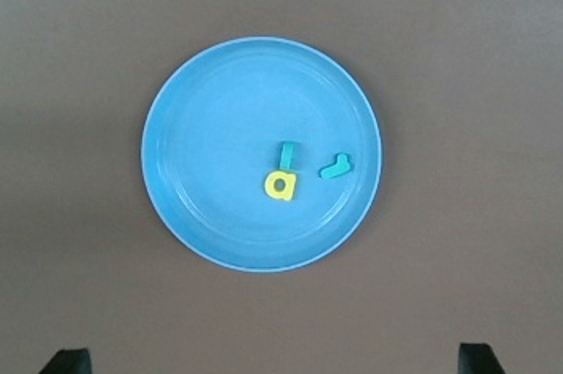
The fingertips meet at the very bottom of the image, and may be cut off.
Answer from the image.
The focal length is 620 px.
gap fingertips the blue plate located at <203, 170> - 14.9 in.
